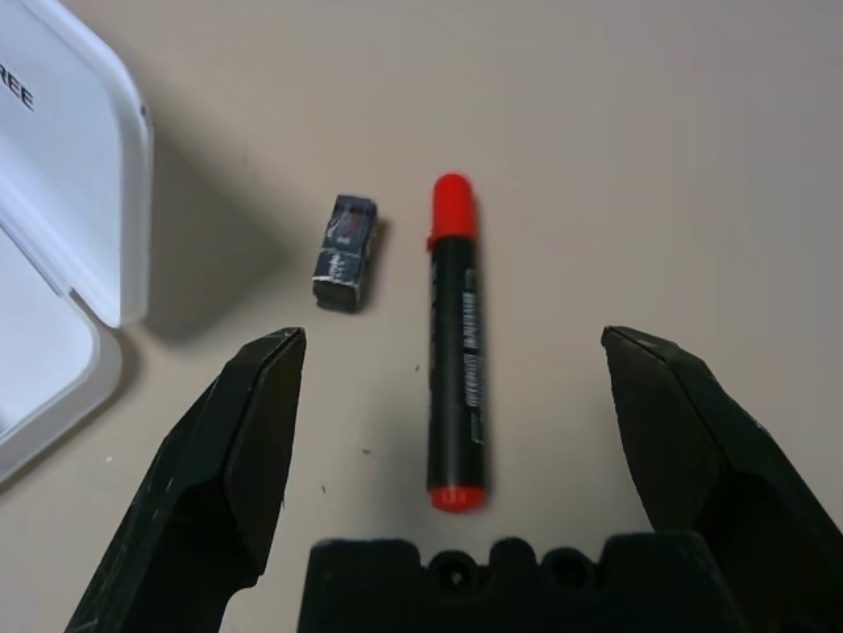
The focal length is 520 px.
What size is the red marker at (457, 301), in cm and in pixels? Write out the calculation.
Physical size ≈ 12.2 cm
Edge pixels: (457, 174), (457, 512)
Size in pixels = 512 - 174 = 338 px
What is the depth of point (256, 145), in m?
0.222
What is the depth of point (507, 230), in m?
0.208
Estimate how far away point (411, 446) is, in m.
0.172
